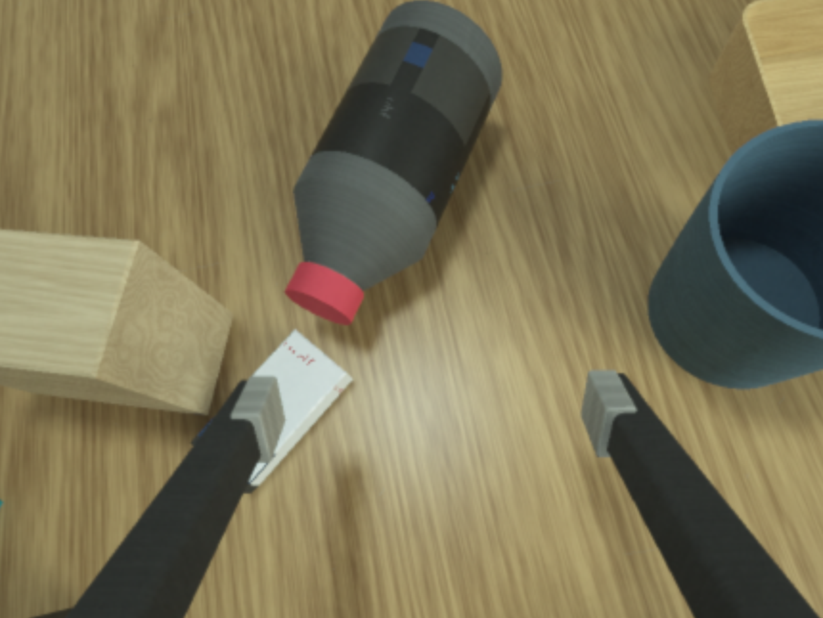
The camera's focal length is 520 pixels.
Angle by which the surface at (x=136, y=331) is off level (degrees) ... 90
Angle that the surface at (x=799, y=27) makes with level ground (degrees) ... 90
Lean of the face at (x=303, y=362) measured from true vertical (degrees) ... 90
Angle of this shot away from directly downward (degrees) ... 22
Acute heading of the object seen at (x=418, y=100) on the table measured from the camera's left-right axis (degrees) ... 67
